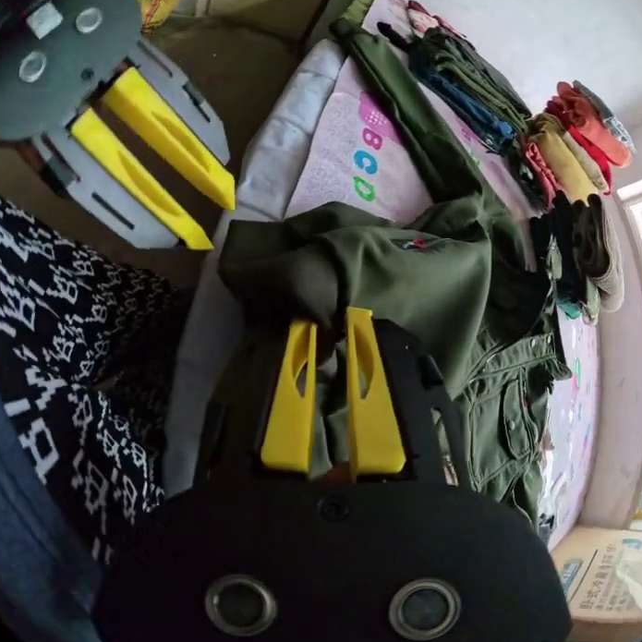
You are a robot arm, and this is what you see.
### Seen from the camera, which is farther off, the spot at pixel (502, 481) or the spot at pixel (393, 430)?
The spot at pixel (502, 481)

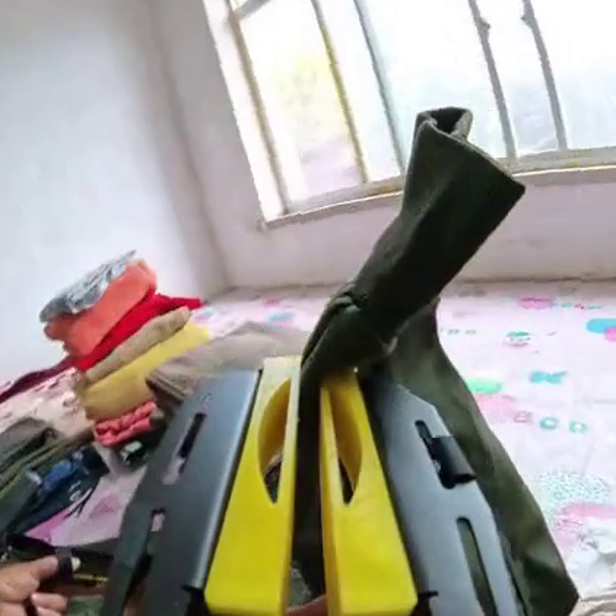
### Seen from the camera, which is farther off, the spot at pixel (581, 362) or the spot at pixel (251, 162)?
The spot at pixel (251, 162)

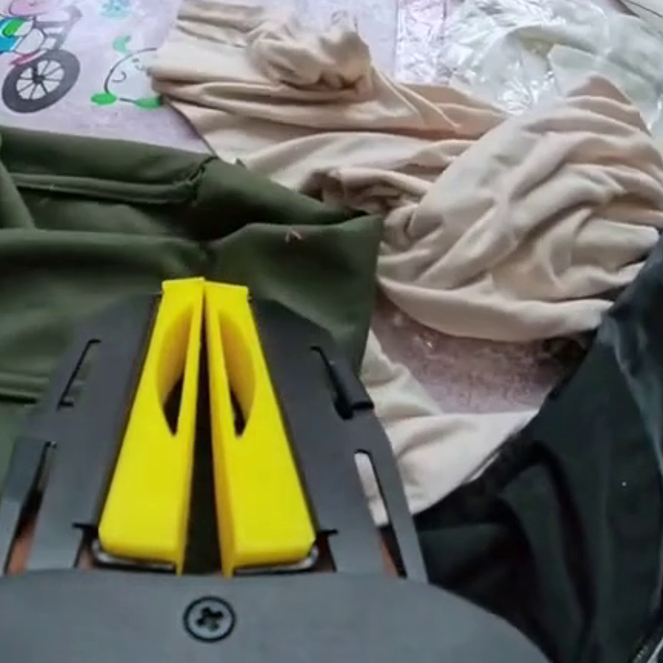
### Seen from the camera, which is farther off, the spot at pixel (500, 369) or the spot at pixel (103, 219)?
The spot at pixel (500, 369)

